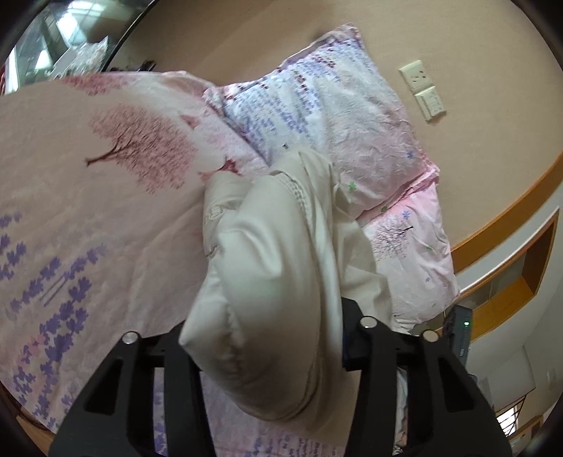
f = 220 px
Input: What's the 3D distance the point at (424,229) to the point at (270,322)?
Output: 61.7 cm
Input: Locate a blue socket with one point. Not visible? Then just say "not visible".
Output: not visible
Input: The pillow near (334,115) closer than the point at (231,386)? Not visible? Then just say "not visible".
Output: Nope
